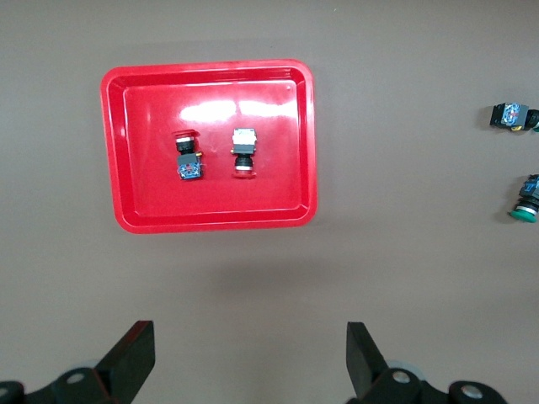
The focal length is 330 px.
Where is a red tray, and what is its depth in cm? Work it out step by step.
Position in the image: (150, 103)
Edges: (108, 151), (314, 141)
Apparent size = √((314 - 108)² + (151 - 141)²) = 206 px
True size ≈ 32.8 cm
Distance from the camera = focal length · true size / apparent size = 330 · 32.8 / 206 = 52.5 cm
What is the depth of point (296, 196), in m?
0.558
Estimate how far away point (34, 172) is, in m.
0.546
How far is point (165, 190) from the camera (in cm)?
55.3
